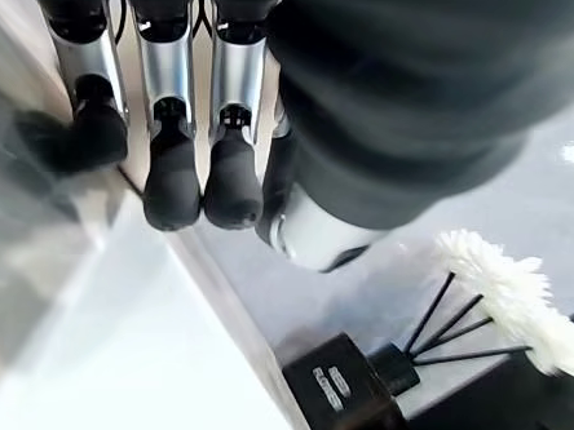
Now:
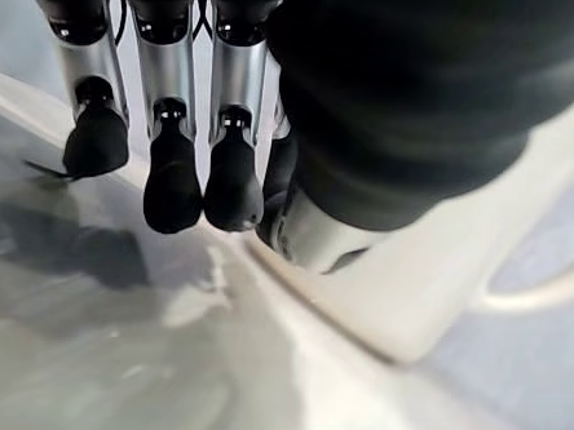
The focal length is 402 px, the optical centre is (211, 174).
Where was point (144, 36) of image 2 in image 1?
on the gripper
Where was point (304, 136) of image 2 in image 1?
on the gripper
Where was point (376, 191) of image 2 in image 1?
on the gripper
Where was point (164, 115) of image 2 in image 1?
on the gripper
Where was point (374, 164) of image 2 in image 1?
on the gripper
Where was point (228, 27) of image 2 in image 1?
on the gripper
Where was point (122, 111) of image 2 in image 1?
on the gripper
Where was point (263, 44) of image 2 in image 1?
on the gripper
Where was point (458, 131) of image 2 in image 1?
on the gripper
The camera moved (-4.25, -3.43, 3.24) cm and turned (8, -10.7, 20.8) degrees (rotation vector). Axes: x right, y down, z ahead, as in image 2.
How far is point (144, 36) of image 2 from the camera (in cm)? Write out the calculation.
Same point in image 1: it moves with the camera, so can't triangulate
Depth by eye ≈ 13.0 cm
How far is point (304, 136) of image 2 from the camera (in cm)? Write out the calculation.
Same point in image 1: it moves with the camera, so can't triangulate
Depth by eye ≈ 7.9 cm
